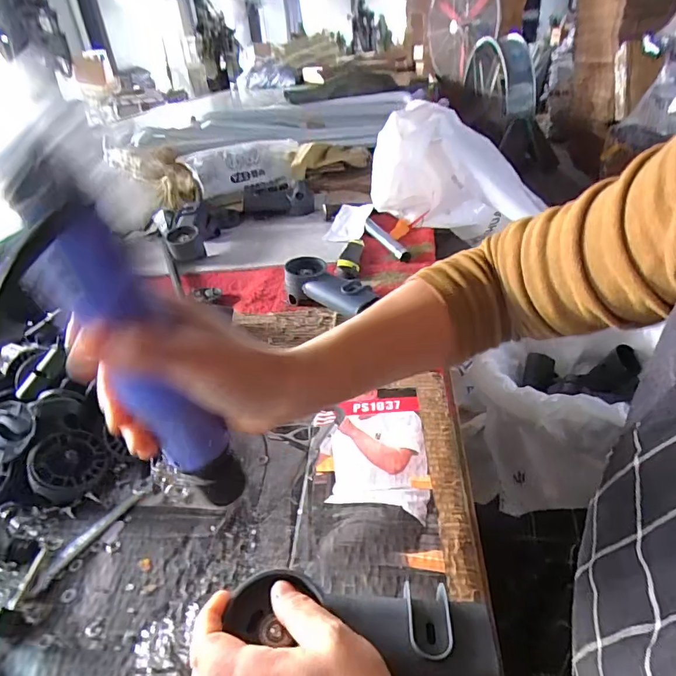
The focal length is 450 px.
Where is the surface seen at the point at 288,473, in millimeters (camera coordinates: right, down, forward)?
(-48, 130, 430)

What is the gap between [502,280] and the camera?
0.309 metres

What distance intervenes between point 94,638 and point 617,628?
1.082ft

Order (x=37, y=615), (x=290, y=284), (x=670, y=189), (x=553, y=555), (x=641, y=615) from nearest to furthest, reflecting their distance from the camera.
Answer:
(x=641, y=615) → (x=670, y=189) → (x=37, y=615) → (x=553, y=555) → (x=290, y=284)

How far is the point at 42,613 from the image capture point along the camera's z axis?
336 mm

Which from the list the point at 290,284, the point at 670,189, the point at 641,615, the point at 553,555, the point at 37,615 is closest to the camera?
the point at 641,615

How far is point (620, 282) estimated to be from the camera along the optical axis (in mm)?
244

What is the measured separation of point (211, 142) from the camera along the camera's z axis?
124.8 centimetres

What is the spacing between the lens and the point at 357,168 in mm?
1231

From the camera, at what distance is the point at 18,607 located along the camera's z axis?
0.339m

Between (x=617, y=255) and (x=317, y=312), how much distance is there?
469 millimetres

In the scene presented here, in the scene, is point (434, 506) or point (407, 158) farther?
point (407, 158)

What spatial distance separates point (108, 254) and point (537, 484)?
702 millimetres

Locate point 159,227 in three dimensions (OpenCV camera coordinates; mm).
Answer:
(-401, -248, 1003)

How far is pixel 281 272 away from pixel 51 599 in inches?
22.44

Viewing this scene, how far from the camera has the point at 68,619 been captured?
33.0 cm

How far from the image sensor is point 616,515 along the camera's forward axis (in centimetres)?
22.2

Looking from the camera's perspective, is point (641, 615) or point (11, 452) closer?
point (641, 615)

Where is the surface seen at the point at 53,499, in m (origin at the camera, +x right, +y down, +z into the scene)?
(-0.260, 0.148, 0.410)

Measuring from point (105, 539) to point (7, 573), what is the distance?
0.231ft

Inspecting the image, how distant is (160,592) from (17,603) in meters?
0.109

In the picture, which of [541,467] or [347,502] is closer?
[347,502]

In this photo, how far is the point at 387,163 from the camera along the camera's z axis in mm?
763
